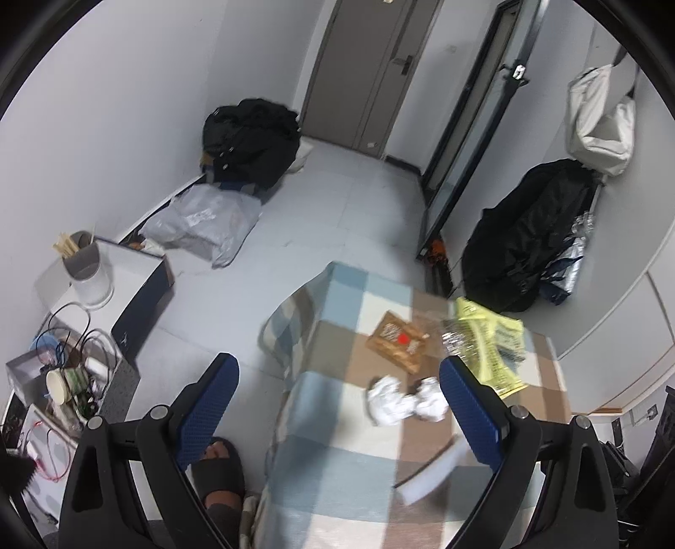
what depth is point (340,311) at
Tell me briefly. From the viewpoint of this photo, point (340,311) is 285 millimeters away.
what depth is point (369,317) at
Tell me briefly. From the viewpoint of this photo, point (369,317) is 291 millimeters away.
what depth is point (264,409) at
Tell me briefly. From the viewpoint of this photo, point (264,409) is 567 millimeters away.
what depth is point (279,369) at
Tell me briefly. From the viewpoint of this photo, point (279,369) is 653 millimeters away.
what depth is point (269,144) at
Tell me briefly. From the viewpoint of this photo, point (269,144) is 880 millimeters away.
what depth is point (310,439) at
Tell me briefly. From the viewpoint of this photo, point (310,439) is 185 millimeters away.
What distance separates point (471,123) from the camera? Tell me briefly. Point (471,123) appears at a camera distance of 1142 millimeters.
